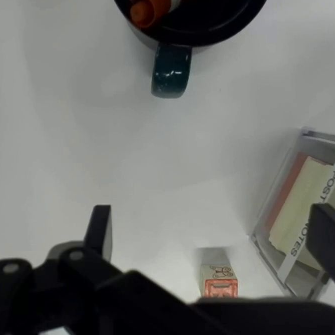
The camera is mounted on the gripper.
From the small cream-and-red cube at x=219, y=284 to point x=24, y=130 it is 22.5cm.
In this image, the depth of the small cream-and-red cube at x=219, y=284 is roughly 33.3cm.
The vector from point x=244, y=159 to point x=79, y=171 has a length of 15.4cm.
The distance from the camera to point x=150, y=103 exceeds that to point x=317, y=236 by 17.4cm.
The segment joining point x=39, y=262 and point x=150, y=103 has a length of 18.9cm.
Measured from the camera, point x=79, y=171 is 33.9cm away.
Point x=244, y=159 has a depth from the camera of 34.5cm.
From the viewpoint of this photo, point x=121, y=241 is 35.6cm away.
